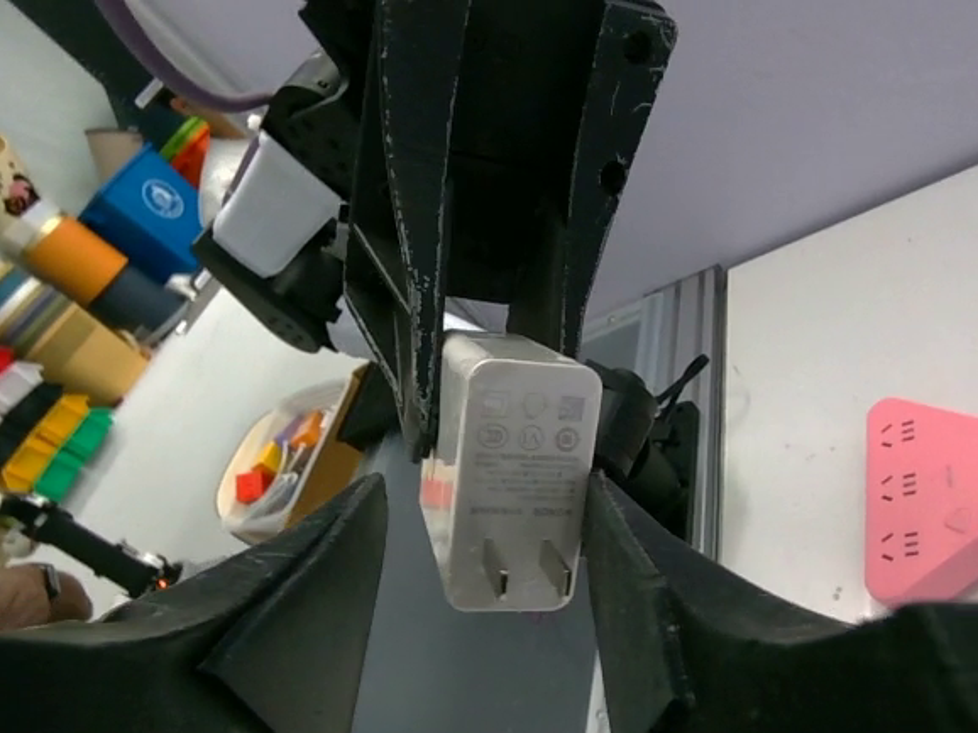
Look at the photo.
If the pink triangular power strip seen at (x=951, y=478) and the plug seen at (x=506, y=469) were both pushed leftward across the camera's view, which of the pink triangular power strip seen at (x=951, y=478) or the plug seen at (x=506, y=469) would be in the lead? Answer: the plug
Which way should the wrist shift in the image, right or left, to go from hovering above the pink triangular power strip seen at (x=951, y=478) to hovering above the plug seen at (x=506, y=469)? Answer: left
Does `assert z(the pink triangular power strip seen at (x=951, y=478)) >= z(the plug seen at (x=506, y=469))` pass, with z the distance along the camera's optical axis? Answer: yes
